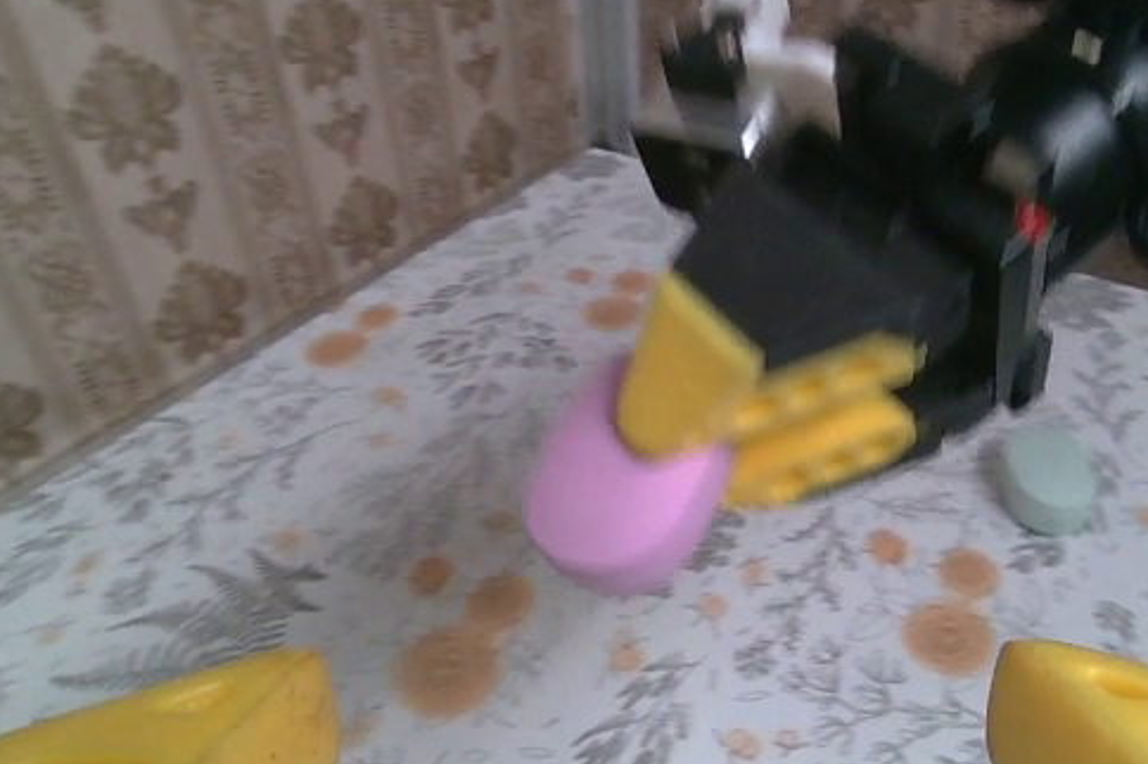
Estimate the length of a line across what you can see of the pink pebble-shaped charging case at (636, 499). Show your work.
Physical size ≈ 4.2 cm
Edge pixels: (553, 432), (695, 547)
Size in pixels = √((695 - 553)² + (547 - 432)²) = 183 px
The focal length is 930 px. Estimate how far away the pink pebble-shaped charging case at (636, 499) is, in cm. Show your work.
Distance = focal length × physical size / size in pixels = 930 × 4.2 / 183 = 21.3 cm
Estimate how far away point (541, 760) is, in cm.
36.6
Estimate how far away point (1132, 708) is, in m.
0.073
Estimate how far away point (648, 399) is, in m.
0.204
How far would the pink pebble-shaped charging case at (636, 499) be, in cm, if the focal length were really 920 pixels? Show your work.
Distance = focal length × physical size / size in pixels = 920 × 4.2 / 183 = 21.1 cm
